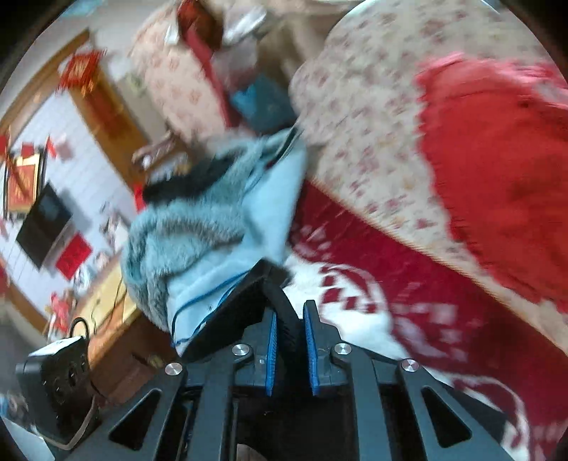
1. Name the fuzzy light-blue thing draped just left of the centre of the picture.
A piece of clothing, likely a fleece jacket
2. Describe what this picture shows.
A black gripper reaches into a tilted view of a cluttered room, with light-blue clothing piled in the middle, red-and-white and floral bedding on the right, and a desk area with red decorations on the left.
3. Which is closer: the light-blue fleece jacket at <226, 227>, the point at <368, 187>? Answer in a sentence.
The light-blue fleece jacket at <226, 227> is closer.
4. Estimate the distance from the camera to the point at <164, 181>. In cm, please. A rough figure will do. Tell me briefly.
37 cm, roughly.
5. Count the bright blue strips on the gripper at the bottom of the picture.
Two
